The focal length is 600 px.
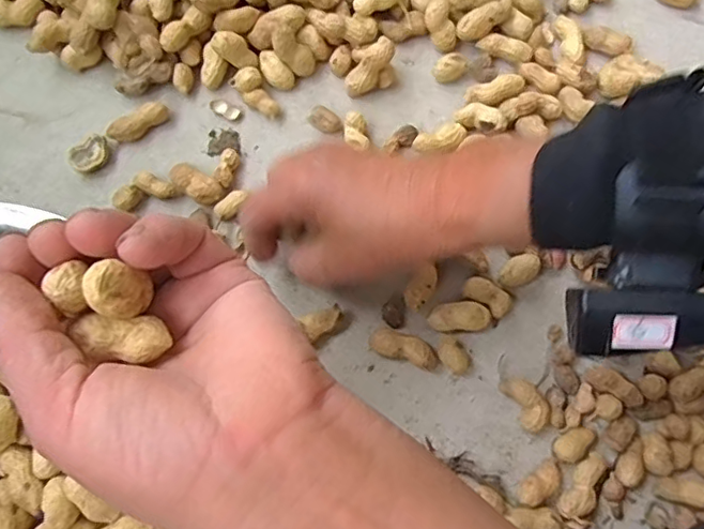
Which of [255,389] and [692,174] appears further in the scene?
[692,174]

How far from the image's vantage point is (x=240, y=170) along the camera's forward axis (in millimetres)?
369

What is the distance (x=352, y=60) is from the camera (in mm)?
381

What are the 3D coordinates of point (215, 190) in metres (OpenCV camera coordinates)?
(-0.081, -0.044, 0.356)

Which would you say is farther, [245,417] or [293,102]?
[293,102]

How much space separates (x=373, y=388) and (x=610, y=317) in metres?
0.140

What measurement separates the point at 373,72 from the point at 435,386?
192 mm

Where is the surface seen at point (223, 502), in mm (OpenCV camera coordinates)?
(-32, 59, 148)

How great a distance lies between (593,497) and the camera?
1.015ft

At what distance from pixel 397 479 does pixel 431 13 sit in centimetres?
30.8

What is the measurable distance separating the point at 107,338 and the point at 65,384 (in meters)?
0.028

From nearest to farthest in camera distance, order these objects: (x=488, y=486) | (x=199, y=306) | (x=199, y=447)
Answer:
(x=199, y=447)
(x=199, y=306)
(x=488, y=486)

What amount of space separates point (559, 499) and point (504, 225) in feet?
0.540

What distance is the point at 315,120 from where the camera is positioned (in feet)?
1.215

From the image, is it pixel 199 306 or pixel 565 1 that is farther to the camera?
pixel 565 1

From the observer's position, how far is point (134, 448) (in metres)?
0.150

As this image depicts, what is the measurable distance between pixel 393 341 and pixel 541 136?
0.152m

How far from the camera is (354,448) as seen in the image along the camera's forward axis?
0.526 ft

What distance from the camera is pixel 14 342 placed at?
168mm

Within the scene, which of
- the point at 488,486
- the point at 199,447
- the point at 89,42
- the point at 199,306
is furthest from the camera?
the point at 89,42

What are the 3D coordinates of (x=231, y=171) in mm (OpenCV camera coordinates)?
(-73, -56, 362)

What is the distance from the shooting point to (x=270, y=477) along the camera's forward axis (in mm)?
151

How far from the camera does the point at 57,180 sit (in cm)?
37.4
